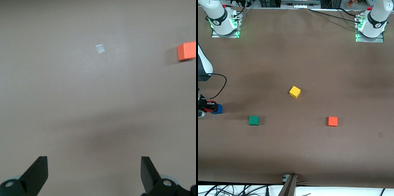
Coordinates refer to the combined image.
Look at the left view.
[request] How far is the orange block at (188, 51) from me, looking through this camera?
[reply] Approx. 48.6 centimeters.
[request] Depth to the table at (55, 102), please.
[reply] Approx. 57.6 centimeters.
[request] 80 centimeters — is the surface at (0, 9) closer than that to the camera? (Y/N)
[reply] Y.
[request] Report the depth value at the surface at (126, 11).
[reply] Approx. 52.7 centimeters.
